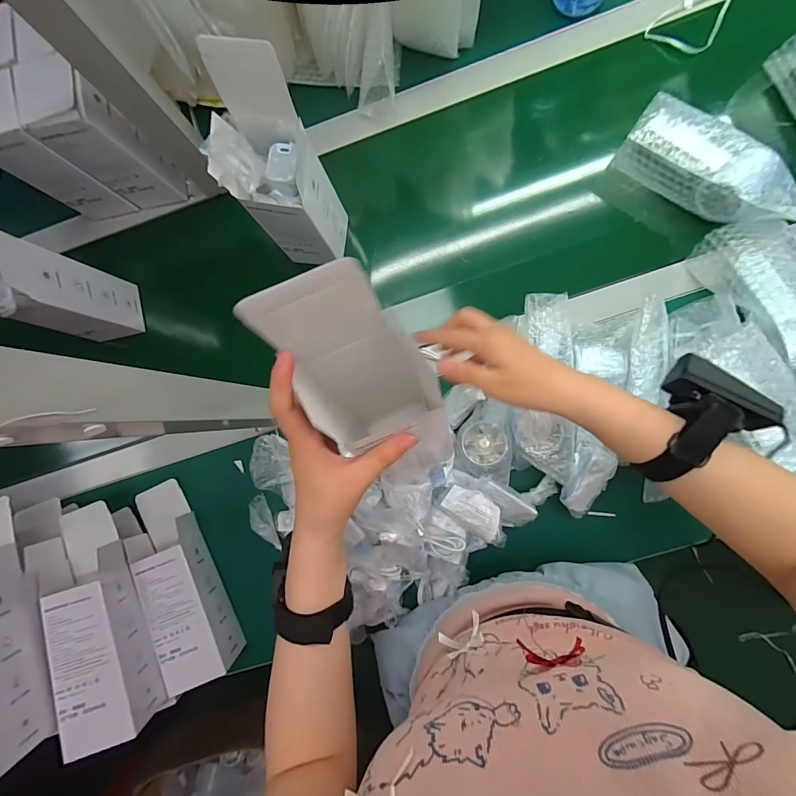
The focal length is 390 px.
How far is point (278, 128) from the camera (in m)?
0.38
